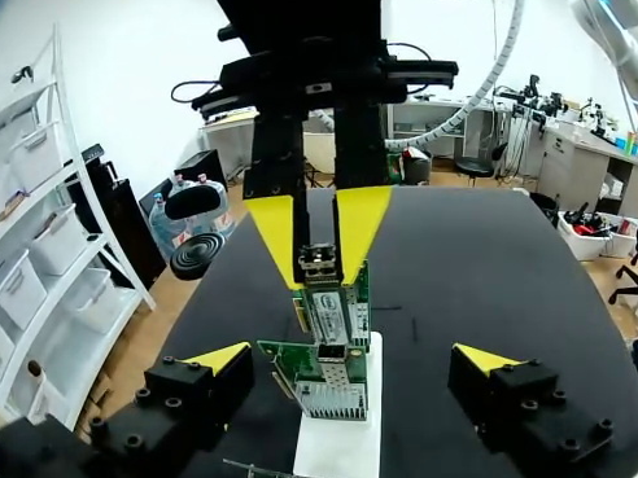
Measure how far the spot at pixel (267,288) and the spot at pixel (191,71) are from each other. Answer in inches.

113.3 in.

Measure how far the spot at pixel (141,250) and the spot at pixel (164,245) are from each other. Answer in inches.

9.2 in.

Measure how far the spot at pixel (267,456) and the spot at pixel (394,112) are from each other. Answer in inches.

110.7 in.

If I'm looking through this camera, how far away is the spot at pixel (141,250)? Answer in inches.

62.5 in.

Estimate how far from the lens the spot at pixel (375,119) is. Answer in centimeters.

10.6 cm.

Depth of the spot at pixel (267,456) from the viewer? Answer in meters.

0.204 m.

